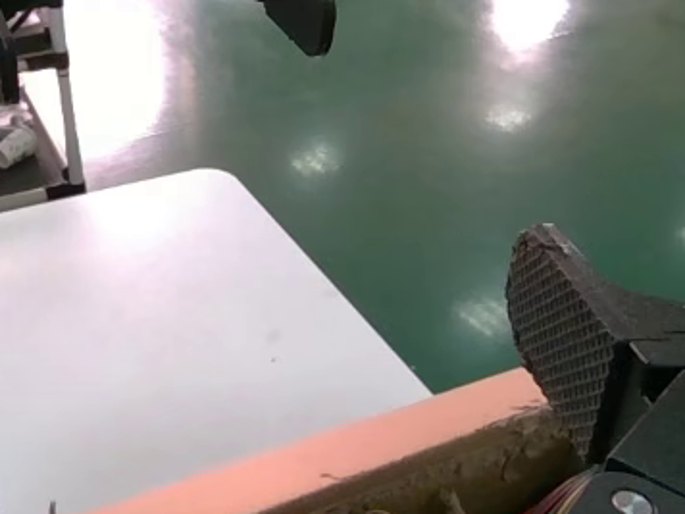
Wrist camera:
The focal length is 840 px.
far object point [595, 116] vs point [497, 4]:
Point [497, 4]
point [541, 77] camera range:
3.1 m
point [497, 4]–point [451, 60] distance:
0.6 m
